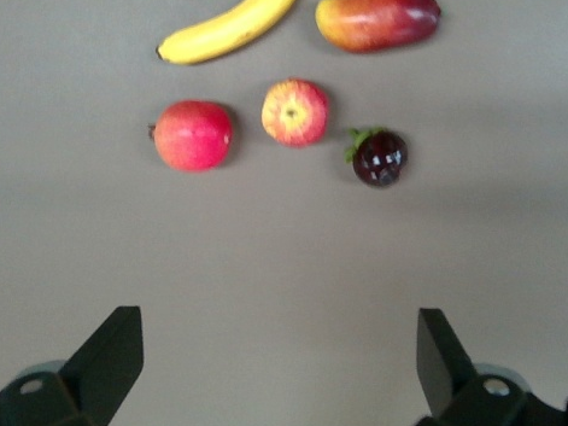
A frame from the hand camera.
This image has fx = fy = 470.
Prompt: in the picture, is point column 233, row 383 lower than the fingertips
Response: Yes.

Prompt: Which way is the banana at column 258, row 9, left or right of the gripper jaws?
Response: It's left for the banana at column 258, row 9.

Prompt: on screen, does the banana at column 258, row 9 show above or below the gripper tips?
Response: In the image, the banana at column 258, row 9 is above the gripper tips.

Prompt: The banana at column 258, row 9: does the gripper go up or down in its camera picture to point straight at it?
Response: Looks like up.

